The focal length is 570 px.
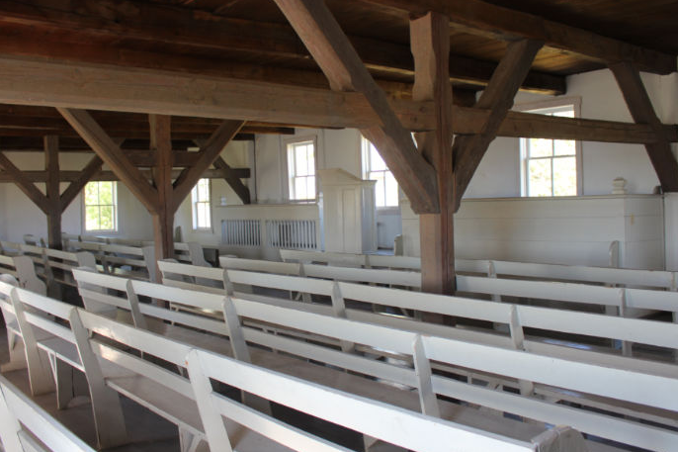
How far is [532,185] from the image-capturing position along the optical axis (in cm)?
830

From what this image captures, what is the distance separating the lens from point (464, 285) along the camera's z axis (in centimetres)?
412

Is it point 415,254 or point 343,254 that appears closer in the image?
point 343,254

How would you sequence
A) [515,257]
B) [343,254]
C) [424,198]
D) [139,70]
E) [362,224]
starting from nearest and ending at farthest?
[139,70]
[424,198]
[343,254]
[515,257]
[362,224]

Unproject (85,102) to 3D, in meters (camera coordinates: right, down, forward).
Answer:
(-1.23, -0.60, 2.75)

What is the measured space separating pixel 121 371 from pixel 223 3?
2895 millimetres

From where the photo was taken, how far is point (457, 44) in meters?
5.90

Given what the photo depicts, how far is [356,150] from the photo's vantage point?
35.1 feet

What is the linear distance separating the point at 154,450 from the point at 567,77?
7131mm

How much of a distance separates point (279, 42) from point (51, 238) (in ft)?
22.5

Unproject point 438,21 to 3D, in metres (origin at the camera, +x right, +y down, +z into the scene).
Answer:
(0.72, -1.47, 4.11)

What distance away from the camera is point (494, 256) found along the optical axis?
703 cm

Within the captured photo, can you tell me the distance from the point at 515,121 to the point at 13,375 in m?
4.49

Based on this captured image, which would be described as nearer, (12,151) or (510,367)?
(510,367)

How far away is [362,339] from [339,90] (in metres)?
1.95

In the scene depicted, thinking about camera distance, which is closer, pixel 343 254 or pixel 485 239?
pixel 343 254

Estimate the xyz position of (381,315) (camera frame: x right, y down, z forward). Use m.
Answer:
(0.25, 0.53, 3.43)

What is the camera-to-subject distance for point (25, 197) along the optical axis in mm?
13828

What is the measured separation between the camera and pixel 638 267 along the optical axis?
21.0 feet

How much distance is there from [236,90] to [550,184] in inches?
239

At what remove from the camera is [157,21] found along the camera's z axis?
437cm

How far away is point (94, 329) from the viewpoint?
2731mm

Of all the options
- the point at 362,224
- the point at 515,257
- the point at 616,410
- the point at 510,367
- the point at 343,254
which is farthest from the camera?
the point at 362,224
